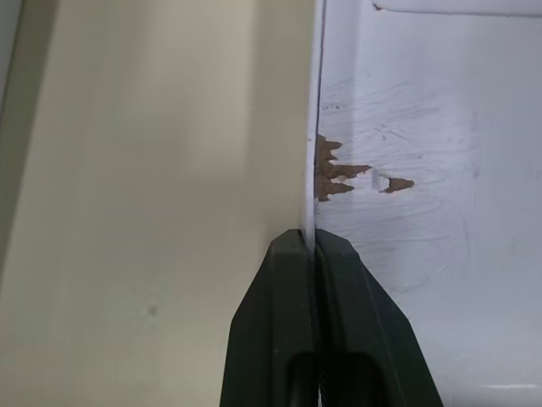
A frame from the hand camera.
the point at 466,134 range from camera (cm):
11
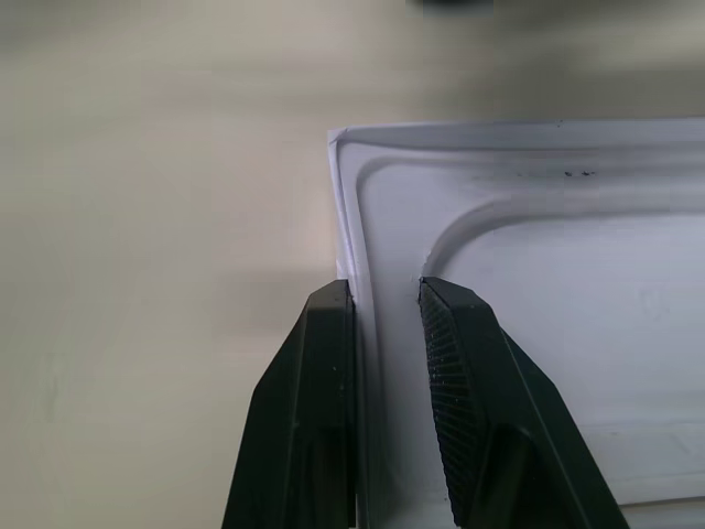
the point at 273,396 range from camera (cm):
6
